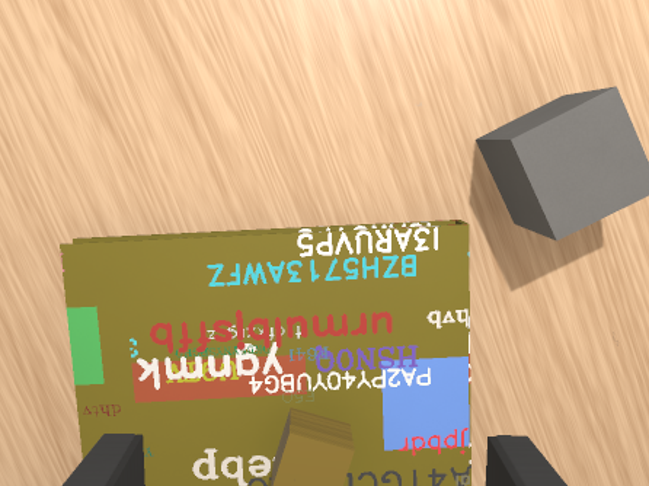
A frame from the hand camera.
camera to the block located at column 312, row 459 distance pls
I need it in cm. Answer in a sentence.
In camera coordinates, the block located at column 312, row 459 has a depth of 20.0 cm.

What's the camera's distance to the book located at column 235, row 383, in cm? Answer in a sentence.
The camera is separated from the book located at column 235, row 383 by 21.3 cm.

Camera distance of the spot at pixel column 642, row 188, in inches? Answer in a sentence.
The spot at pixel column 642, row 188 appears at a camera distance of 7.1 in.

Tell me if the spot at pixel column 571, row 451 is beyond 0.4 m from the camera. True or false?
False

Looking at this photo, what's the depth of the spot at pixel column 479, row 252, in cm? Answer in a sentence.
The spot at pixel column 479, row 252 is at a depth of 22.1 cm.

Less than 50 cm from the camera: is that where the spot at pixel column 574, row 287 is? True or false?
True

